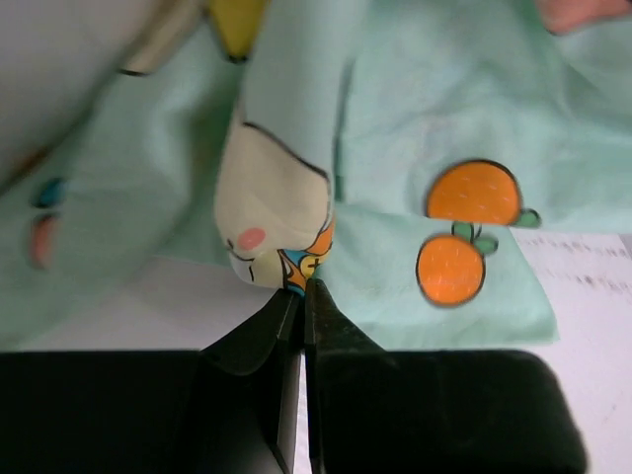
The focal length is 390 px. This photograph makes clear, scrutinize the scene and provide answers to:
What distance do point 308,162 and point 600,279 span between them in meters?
0.20

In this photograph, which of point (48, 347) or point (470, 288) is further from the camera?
point (470, 288)

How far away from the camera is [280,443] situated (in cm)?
8.0

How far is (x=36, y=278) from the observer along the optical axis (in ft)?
0.38

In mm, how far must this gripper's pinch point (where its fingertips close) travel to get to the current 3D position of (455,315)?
75

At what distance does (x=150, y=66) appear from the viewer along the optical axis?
0.368 feet

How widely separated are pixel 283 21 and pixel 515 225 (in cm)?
10.2

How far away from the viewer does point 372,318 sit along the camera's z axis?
16.3 cm

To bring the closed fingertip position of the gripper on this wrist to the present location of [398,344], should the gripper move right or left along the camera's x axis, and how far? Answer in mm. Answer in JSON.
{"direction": "right", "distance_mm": 42}

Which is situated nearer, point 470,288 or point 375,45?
point 375,45

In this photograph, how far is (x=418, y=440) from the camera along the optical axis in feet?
0.10

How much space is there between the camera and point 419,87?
0.12 metres

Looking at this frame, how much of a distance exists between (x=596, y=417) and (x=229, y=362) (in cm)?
26.4

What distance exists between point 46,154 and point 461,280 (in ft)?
0.53

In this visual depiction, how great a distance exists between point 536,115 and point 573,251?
4.40 inches

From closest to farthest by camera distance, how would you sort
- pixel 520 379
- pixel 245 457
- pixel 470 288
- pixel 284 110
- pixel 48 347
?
pixel 520 379 → pixel 245 457 → pixel 284 110 → pixel 48 347 → pixel 470 288

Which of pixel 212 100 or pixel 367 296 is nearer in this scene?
pixel 212 100

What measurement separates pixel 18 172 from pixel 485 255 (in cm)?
17.7

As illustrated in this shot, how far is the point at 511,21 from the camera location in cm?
11.3

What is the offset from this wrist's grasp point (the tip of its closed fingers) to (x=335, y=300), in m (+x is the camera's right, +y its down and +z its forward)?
(0.012, 0.007, 0.004)

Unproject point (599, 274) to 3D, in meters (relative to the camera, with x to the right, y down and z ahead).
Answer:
(0.157, 0.018, 0.213)

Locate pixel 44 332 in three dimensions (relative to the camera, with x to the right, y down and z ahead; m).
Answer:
(-0.085, 0.028, 0.119)

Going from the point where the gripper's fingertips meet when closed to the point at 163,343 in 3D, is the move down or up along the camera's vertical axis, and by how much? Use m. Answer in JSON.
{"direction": "down", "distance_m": 0.021}

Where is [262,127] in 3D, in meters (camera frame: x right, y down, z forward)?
(-0.015, -0.031, 0.104)

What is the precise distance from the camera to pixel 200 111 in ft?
0.39

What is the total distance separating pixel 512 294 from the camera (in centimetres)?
18.2

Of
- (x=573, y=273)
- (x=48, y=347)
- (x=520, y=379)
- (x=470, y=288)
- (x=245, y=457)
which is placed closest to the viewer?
(x=520, y=379)
